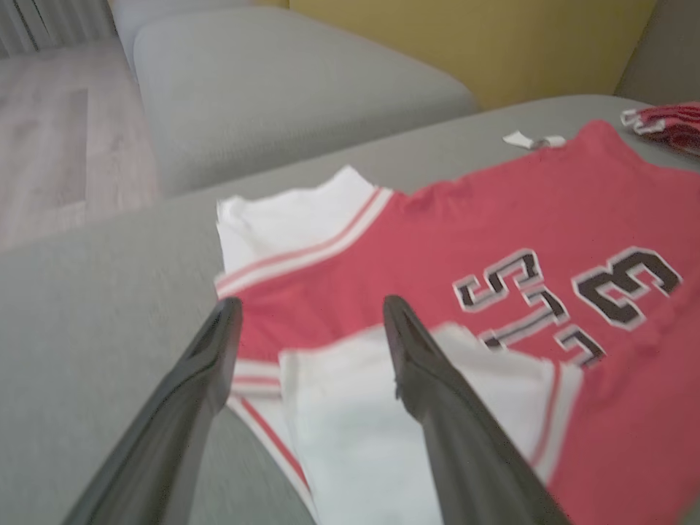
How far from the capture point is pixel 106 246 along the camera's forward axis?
26.9 centimetres

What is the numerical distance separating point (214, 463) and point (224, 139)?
0.450m

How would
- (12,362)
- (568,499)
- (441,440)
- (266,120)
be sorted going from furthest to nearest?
(266,120), (12,362), (568,499), (441,440)

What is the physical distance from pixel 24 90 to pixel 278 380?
249.9cm

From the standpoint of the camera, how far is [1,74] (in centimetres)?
197.4

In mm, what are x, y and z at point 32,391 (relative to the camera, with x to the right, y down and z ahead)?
(-176, 72, 172)

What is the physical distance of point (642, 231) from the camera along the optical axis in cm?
28.5

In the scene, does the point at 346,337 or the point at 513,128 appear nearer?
the point at 346,337

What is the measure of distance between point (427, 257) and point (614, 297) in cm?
11.6

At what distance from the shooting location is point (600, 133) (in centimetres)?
37.9

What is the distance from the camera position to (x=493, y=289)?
23.4cm

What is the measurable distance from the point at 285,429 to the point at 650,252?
10.94 inches

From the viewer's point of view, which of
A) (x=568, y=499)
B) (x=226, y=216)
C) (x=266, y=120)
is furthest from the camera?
(x=266, y=120)

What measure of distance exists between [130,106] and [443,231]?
176.6 cm

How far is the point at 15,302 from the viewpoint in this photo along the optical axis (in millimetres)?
222

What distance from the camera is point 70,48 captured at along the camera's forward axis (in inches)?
92.60

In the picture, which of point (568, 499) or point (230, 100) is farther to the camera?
point (230, 100)

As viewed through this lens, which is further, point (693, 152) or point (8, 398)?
point (693, 152)

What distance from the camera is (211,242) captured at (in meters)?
0.266

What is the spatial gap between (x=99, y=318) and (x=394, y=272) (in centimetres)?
19.4

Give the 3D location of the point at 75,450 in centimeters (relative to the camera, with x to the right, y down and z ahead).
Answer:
(-13.3, 9.2, 15.2)

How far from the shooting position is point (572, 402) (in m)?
0.175

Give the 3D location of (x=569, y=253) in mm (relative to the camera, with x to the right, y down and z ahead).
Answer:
(150, -6, 261)
